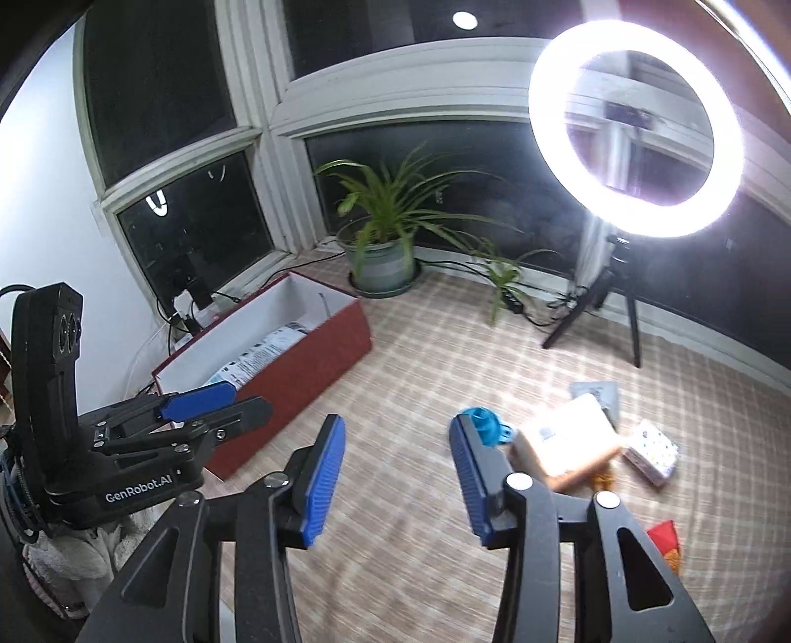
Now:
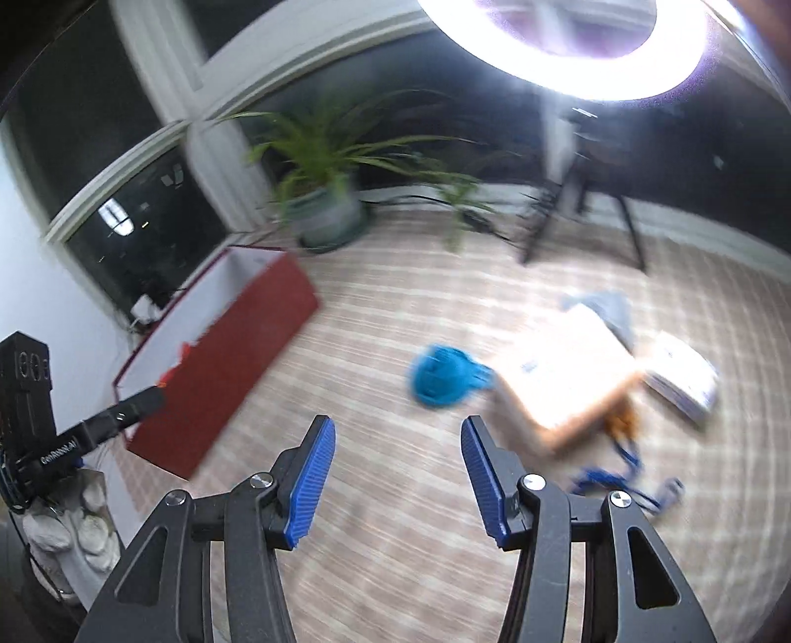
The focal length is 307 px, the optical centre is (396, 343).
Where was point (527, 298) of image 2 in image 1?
[545, 377]
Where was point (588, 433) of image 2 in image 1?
[578, 484]
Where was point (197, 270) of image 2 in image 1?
[238, 278]
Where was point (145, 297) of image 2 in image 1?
[186, 293]
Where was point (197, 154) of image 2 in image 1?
[263, 165]
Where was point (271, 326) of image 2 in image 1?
[331, 360]
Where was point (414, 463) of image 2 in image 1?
[448, 492]
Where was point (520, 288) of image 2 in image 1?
[540, 368]
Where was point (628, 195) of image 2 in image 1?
[640, 298]
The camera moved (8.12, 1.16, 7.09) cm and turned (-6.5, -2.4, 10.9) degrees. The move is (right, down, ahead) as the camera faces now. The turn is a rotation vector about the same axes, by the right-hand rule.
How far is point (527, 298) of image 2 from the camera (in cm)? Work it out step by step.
In image 1: (545, 377)
Lens distortion: too large to triangulate
Depth by eye ≈ 31.8 cm
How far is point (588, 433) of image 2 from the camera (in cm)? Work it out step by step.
In image 1: (578, 484)
Lens distortion: too large to triangulate
Depth by eye ≈ 21.2 cm
